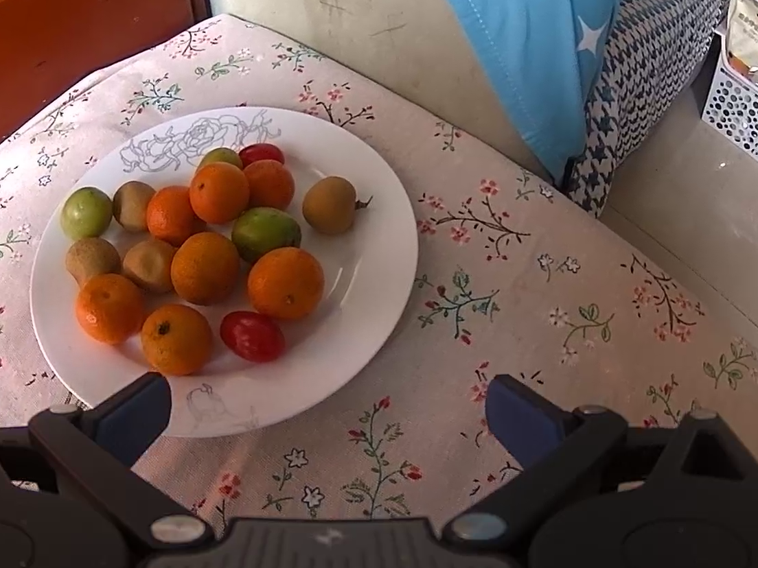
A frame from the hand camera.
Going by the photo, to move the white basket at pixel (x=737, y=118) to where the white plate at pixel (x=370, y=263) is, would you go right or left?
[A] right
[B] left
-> [B]
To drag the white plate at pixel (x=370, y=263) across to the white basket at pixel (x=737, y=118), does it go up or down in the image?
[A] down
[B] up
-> [B]
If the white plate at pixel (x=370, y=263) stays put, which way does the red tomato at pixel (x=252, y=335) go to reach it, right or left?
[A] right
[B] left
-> [A]
